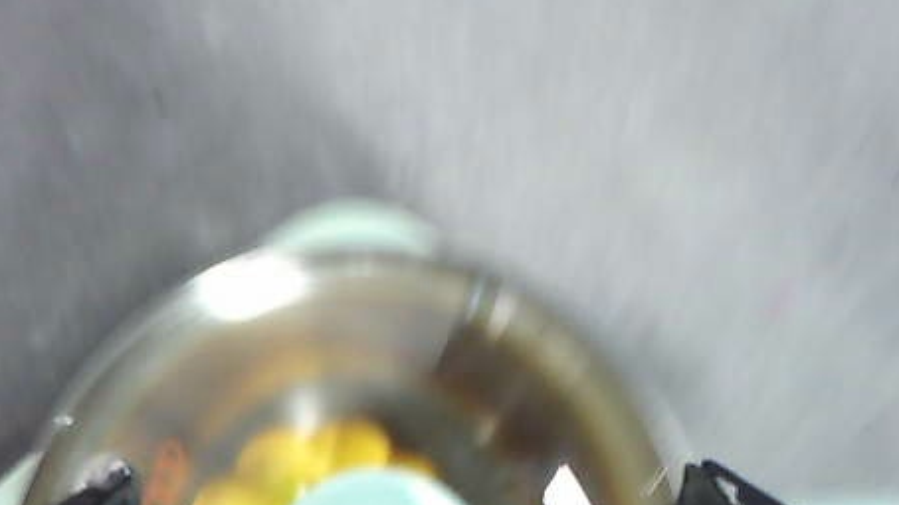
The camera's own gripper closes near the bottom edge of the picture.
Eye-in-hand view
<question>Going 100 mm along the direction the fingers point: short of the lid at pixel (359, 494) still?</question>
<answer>No.</answer>
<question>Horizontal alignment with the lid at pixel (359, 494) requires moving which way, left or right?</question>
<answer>Looks like left.</answer>
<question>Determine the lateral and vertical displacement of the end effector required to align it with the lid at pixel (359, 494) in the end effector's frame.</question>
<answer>The gripper should go 13 mm to the left and 37 mm down.</answer>
